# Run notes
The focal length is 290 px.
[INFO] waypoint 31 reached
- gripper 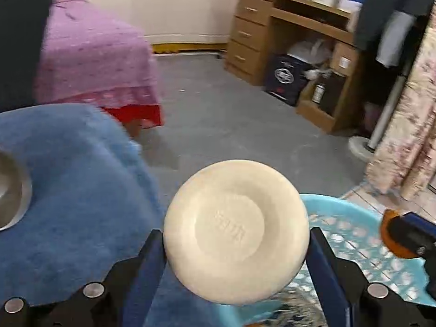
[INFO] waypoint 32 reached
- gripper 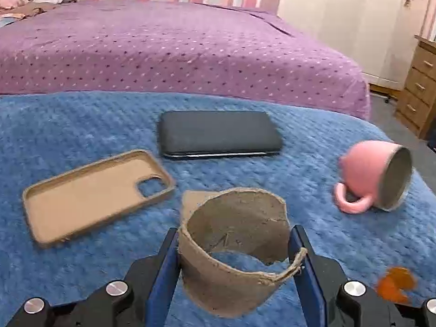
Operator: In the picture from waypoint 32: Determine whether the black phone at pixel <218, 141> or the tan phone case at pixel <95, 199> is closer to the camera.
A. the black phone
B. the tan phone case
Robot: B.
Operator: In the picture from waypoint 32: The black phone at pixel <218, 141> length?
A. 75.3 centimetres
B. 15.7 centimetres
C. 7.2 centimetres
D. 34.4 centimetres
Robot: B.
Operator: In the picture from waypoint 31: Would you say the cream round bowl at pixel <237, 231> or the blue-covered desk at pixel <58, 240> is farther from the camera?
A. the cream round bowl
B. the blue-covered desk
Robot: B.
